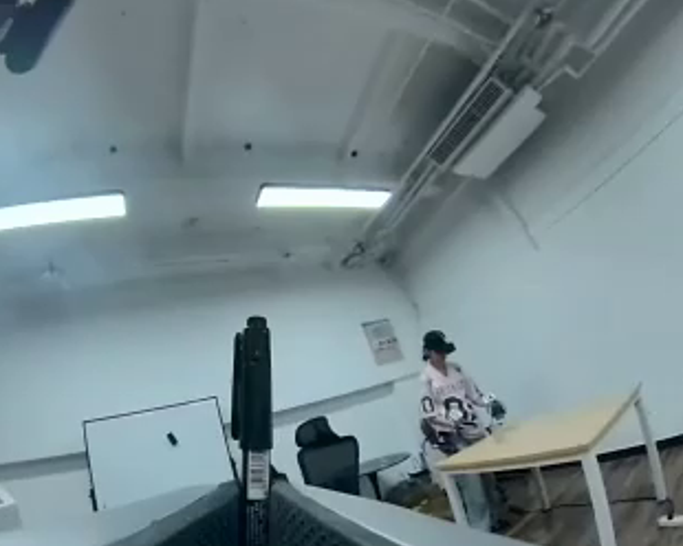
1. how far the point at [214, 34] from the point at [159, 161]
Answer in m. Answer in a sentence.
Taking depth into account, the point at [214, 34] and the point at [159, 161] are 1.1 meters apart.
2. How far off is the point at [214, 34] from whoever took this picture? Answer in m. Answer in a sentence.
The estimated depth of the point at [214, 34] from the camera is 1.9 meters.
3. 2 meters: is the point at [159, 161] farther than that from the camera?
Yes.
